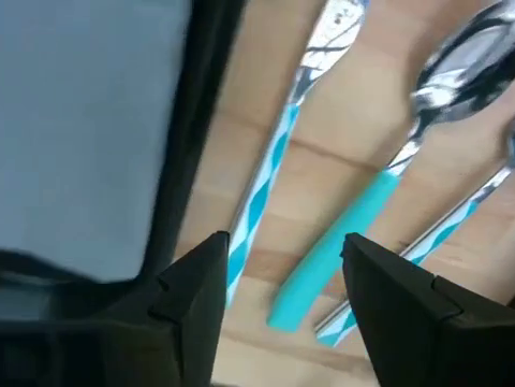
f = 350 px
1. Determine whether the teal-and-white striped handle at pixel (251, 213) is positioned to the right of the gripper in the frame.
no
2. If I'm looking through this camera, how far away is the teal-and-white striped handle at pixel (251, 213) in inches? Round it. Use a full sentence.
Relative to the camera, the teal-and-white striped handle at pixel (251, 213) sits at a depth of 7 in.
